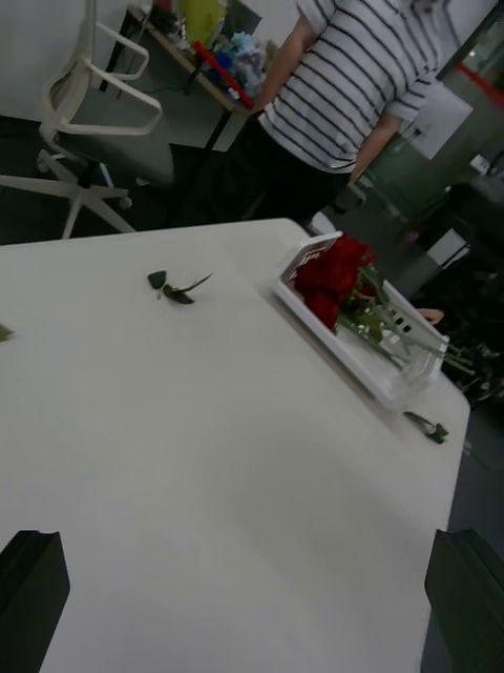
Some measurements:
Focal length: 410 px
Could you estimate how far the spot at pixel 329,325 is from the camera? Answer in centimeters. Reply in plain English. The distance from the camera to the spot at pixel 329,325 is 83.8 cm.
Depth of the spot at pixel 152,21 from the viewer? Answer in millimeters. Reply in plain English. The spot at pixel 152,21 lies at roughly 1995 mm from the camera.
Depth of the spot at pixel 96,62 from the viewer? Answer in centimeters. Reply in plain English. In camera coordinates, the spot at pixel 96,62 has a depth of 208.5 cm.
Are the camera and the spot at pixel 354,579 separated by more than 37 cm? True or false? True
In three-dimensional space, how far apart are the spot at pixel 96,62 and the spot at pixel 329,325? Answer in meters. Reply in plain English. As the crow flies, the spot at pixel 96,62 to the spot at pixel 329,325 is 2.088 m.
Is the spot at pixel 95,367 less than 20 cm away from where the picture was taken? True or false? False
